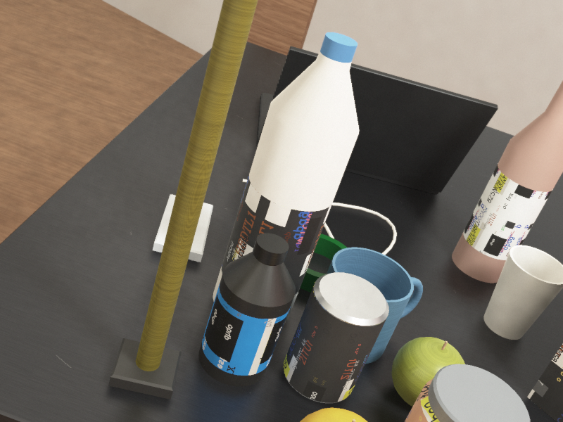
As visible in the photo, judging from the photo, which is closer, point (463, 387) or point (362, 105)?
point (463, 387)

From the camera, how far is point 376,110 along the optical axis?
1.022m

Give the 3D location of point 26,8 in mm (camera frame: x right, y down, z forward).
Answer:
(-1359, -1081, 3741)

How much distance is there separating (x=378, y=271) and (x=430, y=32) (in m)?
2.601

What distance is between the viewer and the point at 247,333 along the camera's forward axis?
0.632 m

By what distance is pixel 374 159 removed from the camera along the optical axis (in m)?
1.097

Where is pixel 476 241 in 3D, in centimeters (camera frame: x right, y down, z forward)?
(26.2, 4.1, 94.1)

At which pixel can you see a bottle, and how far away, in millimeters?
(300, 160), 638 millimeters

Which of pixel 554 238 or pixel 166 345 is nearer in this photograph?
pixel 166 345

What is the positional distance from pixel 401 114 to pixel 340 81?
417mm

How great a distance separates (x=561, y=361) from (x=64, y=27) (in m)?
3.436

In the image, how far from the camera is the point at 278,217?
2.198ft

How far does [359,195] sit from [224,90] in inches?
23.68

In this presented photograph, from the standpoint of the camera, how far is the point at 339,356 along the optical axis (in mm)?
645

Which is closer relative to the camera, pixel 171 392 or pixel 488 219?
pixel 171 392

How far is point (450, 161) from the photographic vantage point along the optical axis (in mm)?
1085

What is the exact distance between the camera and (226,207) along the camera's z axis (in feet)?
3.057

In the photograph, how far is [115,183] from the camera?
0.904 meters

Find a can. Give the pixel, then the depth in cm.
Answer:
(335, 337), 63.5 cm
